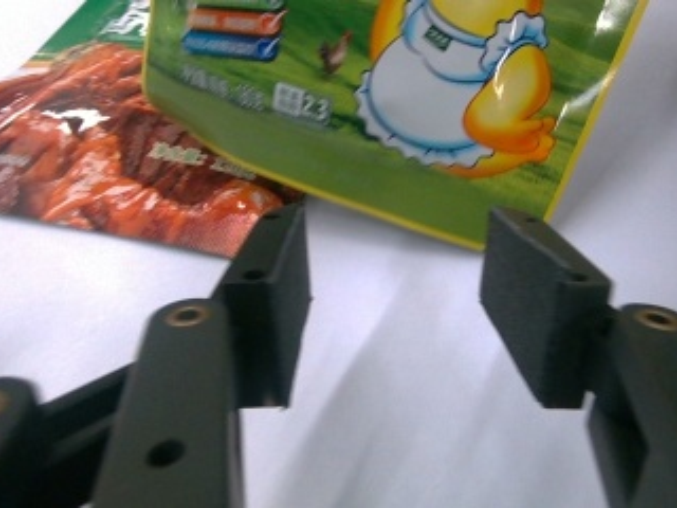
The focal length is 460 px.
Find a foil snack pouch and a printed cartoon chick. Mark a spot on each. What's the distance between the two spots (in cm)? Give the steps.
Foil snack pouch: pixel (411, 106), depth ≈ 14.7 cm
Printed cartoon chick: pixel (453, 47), depth ≈ 14.1 cm
Offset across the image ≈ 2.1 cm
Depth offset = 14.7 − 14.1 = 0.6 cm
Distance = √(offset across the image² + depth offset²) = √(2.1² + 0.6²) = 2.2 cm
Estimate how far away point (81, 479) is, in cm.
6.3
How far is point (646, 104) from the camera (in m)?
0.204
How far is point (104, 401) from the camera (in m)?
0.070
